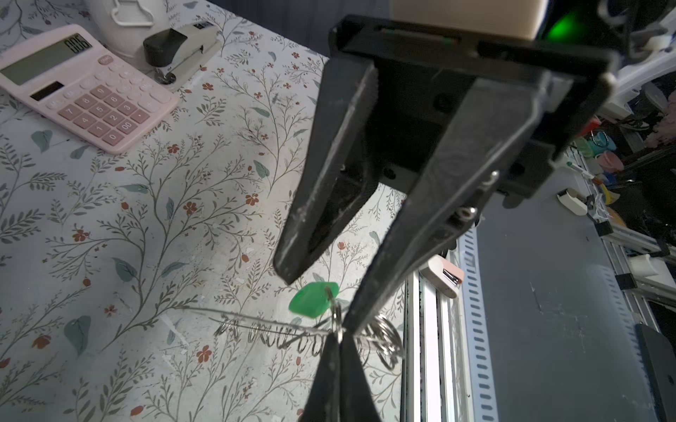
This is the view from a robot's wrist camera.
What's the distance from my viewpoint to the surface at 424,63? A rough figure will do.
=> About 8 centimetres from the camera.
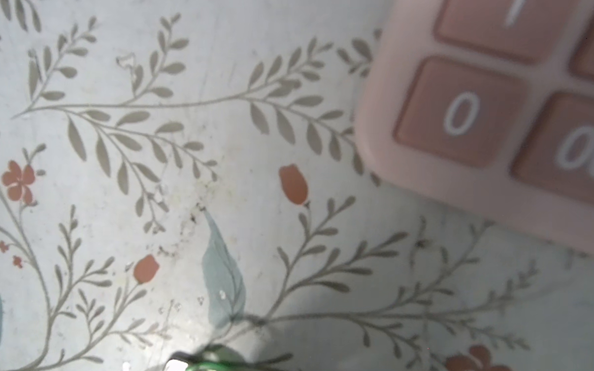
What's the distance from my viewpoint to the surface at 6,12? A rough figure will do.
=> About 9 centimetres from the camera.
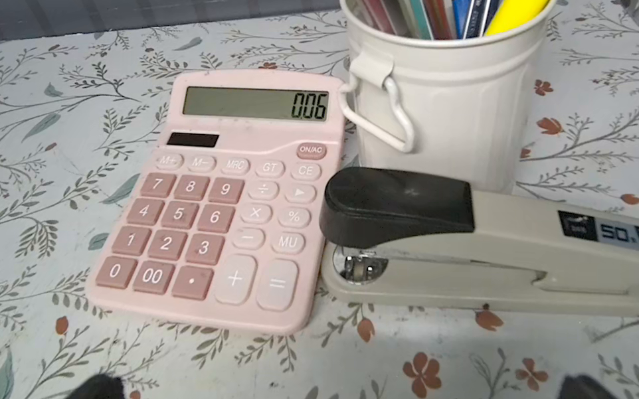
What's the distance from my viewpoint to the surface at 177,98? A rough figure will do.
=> About 29 centimetres from the camera.
